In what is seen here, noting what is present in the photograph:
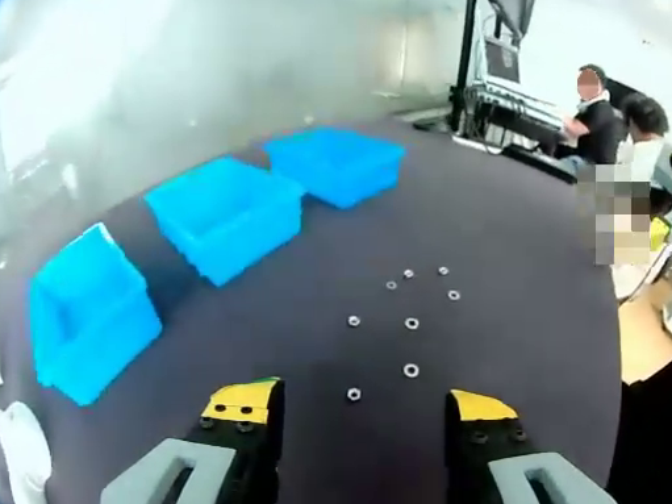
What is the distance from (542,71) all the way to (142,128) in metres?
1.867

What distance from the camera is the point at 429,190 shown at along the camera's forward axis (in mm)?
365

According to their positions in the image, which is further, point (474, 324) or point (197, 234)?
point (197, 234)

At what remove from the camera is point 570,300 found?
0.201 m

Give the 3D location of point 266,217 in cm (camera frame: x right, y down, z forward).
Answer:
(-6.1, -3.0, 23.8)

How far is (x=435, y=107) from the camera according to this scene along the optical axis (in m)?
1.144

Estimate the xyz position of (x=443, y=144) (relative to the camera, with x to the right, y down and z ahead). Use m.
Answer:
(0.232, -0.241, 0.551)

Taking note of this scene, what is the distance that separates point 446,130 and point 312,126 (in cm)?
33.8

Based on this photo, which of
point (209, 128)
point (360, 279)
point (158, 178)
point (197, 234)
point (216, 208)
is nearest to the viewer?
point (360, 279)

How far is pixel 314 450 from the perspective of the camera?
0.415 feet

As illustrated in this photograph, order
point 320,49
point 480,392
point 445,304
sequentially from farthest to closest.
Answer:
point 320,49 → point 445,304 → point 480,392

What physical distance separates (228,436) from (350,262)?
0.640ft

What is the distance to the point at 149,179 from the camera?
17.01 inches

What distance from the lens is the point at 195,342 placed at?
18.1 centimetres

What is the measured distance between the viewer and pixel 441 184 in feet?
1.243

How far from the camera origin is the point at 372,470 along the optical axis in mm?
116

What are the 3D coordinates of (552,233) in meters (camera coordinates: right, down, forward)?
(0.289, -0.029, 0.292)

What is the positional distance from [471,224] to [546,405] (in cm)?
22.0

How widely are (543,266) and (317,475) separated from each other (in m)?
0.289

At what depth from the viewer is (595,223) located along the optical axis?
1.074 ft

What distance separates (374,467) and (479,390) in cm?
8.5

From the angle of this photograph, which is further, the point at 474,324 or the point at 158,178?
the point at 158,178

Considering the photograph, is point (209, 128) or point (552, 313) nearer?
point (552, 313)
